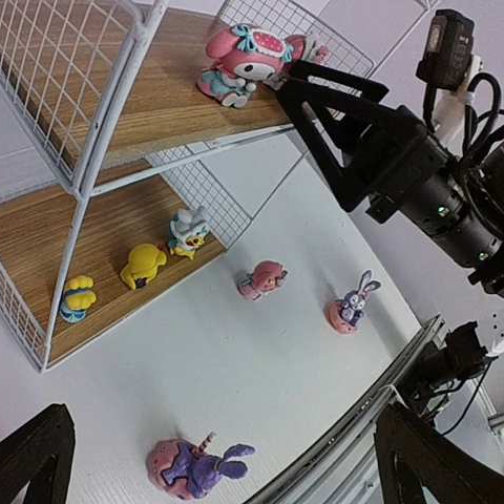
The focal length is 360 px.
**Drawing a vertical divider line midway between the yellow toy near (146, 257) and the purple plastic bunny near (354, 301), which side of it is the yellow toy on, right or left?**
Left.

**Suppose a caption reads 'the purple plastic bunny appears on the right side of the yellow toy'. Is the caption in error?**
No.

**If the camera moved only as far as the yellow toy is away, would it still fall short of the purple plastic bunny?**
Yes.

